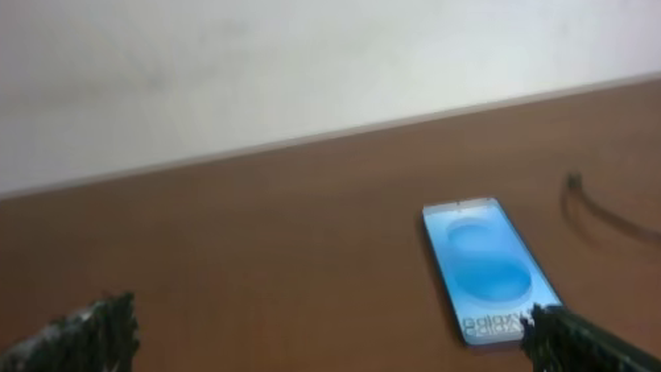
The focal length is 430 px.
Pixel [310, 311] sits 34.0 centimeters from the camera.
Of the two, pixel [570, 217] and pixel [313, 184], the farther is pixel [313, 184].
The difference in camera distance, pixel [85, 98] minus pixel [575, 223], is 19.6 centimeters.
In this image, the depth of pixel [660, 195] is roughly 39.1 centimeters.
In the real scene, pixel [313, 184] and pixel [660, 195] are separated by 35.2 centimeters, point to point.
